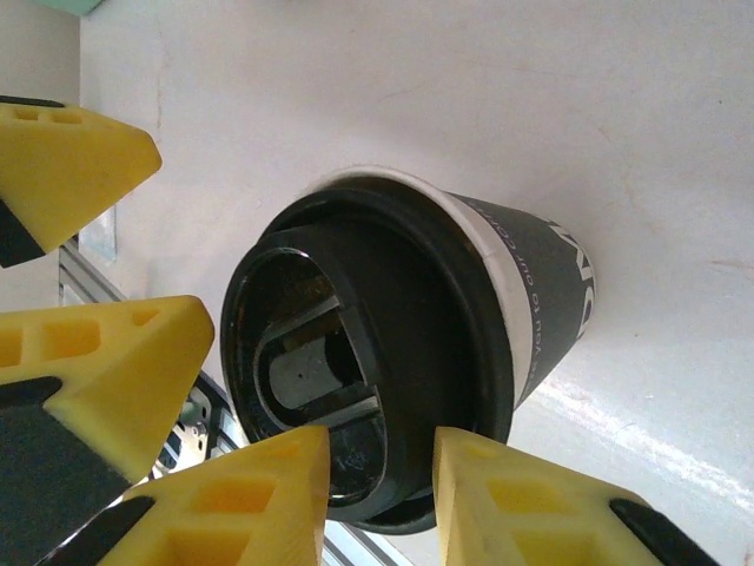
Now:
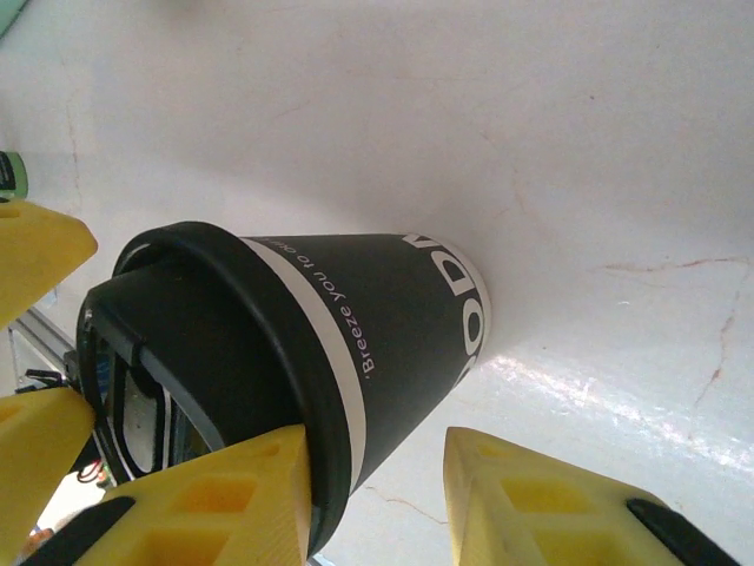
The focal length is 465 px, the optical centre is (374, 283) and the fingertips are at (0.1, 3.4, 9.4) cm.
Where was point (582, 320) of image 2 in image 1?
[681, 311]
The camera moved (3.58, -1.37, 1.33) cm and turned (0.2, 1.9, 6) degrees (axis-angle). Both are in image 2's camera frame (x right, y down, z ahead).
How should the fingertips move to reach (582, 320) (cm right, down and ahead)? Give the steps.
Match in image 1: (681, 311)
Lens distortion: small
Without the rotation = (681, 311) rotated by (-0.2, -1.9, -6) degrees = (661, 281)
Shift in x = 661 - 582 = 79 px
Pixels from centre = 661 - 374 = 287 px
Depth = (focal length * move right - pixels from centre * move ahead) / shift = (465 * 3.58 - 287 * 1.33) / 79 = (1664.7 - 381.71) / 79 = 1282.99 / 79 = 16.2 cm
Right of the camera = (x - centre x) * depth / focal length = (582 - 374) * 16.2 / 465 = 7.2 cm
Down from the camera = (y - centre y) * depth / focal length = (320 - 283) * 16.2 / 465 = 1.3 cm
From the fingertips = (right, down, depth) - fingertips = (7.2, 1.3, 16.2) - (0.1, 3.4, 9.4) = (7.1, -2.1, 6.8) cm
Is that point where the fingertips would close? no
